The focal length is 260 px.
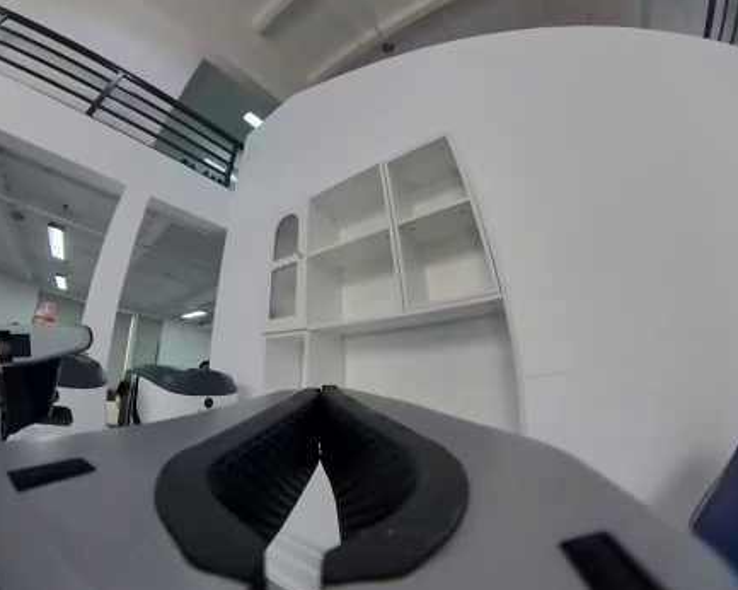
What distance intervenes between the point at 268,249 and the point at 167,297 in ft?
15.882

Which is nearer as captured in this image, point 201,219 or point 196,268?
point 201,219

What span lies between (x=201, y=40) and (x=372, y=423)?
4.628m

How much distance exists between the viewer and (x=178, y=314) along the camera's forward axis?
17.540ft

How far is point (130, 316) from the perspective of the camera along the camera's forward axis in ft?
15.546

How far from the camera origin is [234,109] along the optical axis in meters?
3.150

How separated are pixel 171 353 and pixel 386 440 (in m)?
7.508

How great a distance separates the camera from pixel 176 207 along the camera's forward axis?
1685 mm

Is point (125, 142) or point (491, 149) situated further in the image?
point (125, 142)

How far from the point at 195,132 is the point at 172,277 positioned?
2579 millimetres

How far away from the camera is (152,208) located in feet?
5.352

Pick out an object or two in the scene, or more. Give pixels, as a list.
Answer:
- white hutch (389,275)

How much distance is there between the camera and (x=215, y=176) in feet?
7.256

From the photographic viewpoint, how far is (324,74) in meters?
3.794

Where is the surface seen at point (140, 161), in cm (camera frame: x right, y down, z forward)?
(-181.7, -105.3, 139.8)

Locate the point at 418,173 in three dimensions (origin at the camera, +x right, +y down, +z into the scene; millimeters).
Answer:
(225, -514, 1034)

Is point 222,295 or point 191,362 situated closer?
point 222,295

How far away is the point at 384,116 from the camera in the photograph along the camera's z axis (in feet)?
4.380
